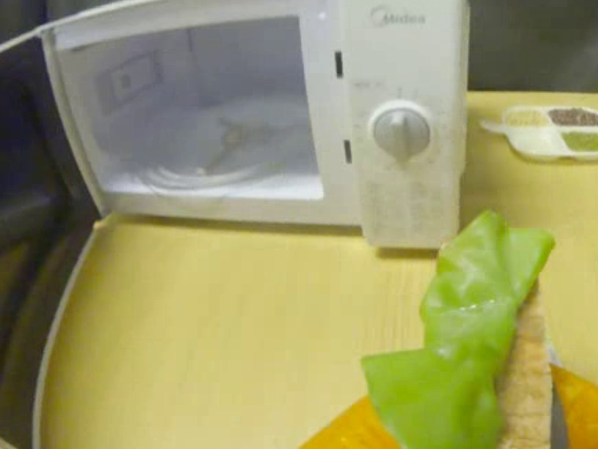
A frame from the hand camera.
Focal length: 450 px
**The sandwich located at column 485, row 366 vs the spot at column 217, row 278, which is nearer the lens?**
the sandwich located at column 485, row 366

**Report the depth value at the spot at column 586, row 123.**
48.9 cm

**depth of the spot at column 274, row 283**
39.1 cm

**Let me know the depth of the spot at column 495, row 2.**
53.6 cm

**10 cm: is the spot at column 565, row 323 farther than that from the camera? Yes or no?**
yes

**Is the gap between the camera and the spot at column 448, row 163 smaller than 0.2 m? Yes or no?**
no

